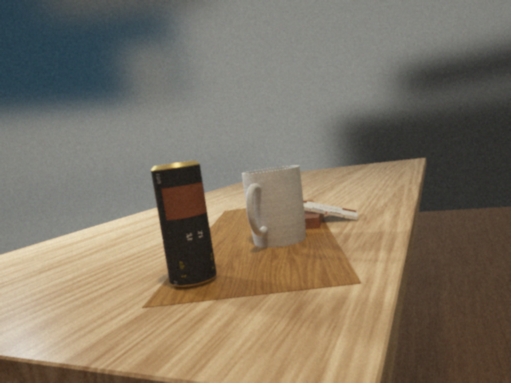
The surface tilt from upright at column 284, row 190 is 1 degree.
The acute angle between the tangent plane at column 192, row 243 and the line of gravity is 0 degrees.
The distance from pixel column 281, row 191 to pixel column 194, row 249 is 6.5 inches.
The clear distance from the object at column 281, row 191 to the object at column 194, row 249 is 3.0 inches.
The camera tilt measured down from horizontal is 6 degrees.
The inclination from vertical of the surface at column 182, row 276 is 0 degrees.
